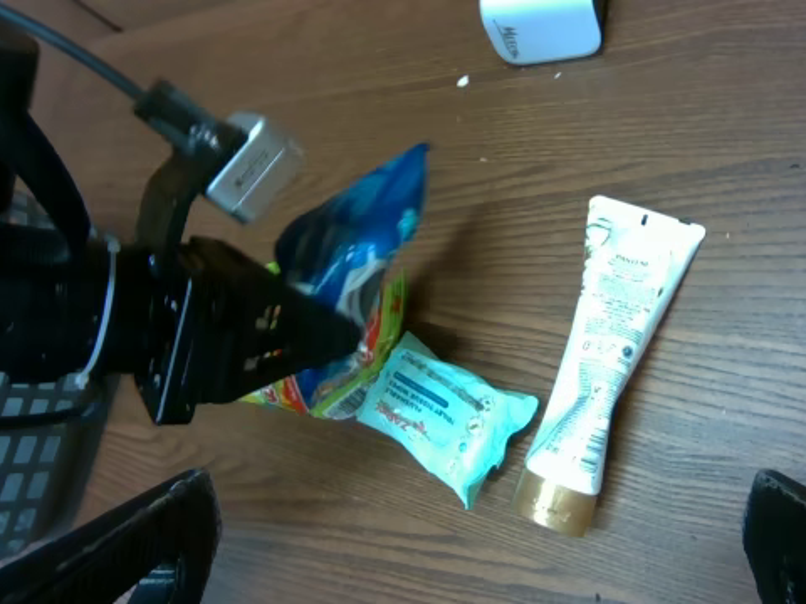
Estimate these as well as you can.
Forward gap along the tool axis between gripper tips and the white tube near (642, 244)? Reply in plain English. In the pointing direction, the distance still to close between the jaws and the white tube is 26.5 cm.
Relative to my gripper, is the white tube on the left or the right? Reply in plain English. To reach the white tube, the hand has to go right.
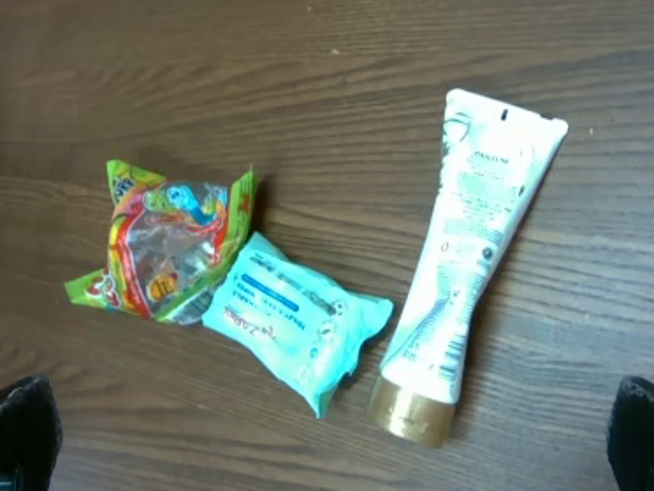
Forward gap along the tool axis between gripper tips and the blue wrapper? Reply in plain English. In the pointing direction, the distance still to close between the jaws and the blue wrapper is 23.4 cm.
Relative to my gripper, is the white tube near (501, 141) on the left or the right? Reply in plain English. To reach the white tube, the hand has to go right.
